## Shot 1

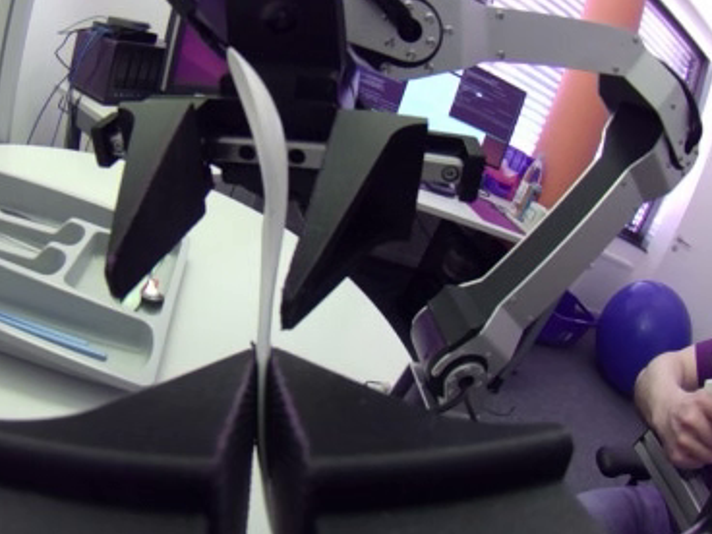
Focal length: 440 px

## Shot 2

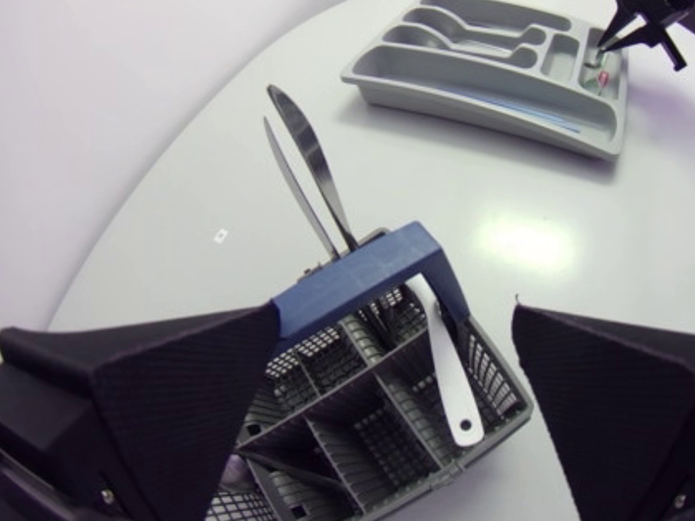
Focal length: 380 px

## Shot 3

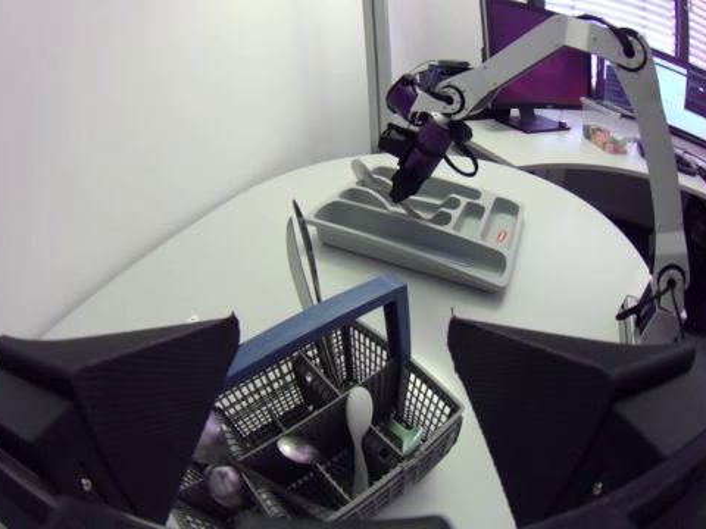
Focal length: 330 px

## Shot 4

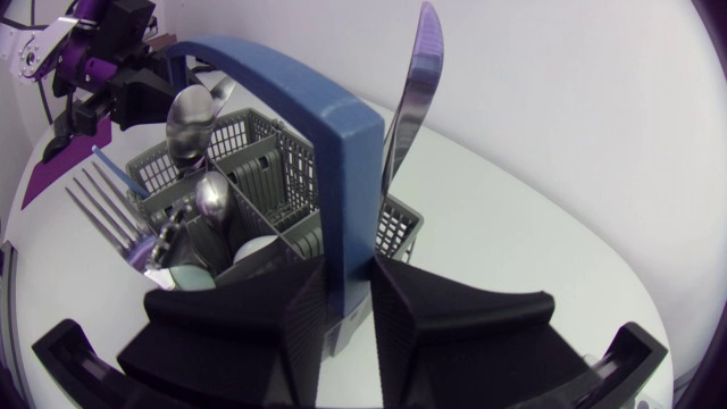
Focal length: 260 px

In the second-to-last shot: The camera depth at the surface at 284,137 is 0.941 m.
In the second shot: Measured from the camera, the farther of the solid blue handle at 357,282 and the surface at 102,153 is the surface at 102,153.
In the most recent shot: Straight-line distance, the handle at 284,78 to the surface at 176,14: 2.114 m.
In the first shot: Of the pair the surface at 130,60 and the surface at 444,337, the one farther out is the surface at 130,60.
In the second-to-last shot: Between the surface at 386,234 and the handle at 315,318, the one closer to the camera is the handle at 315,318.
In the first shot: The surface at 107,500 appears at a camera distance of 0.037 m.
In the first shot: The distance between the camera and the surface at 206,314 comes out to 0.489 m.
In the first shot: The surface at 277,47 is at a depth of 0.154 m.
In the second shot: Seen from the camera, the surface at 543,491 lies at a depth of 0.229 m.
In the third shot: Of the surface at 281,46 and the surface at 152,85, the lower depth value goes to the surface at 152,85.
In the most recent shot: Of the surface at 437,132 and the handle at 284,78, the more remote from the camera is the surface at 437,132.
